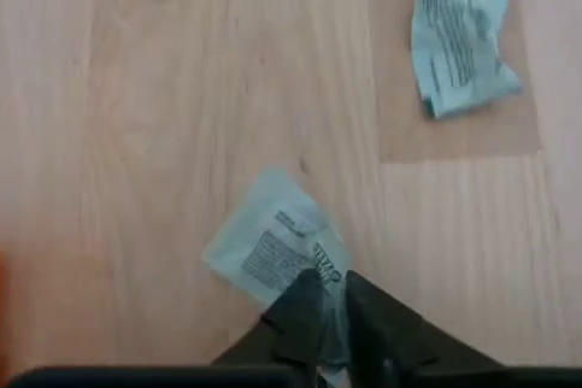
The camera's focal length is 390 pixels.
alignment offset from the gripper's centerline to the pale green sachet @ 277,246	0.5 inches to the left, then 0.3 inches up
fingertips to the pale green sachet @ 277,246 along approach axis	0.3 inches
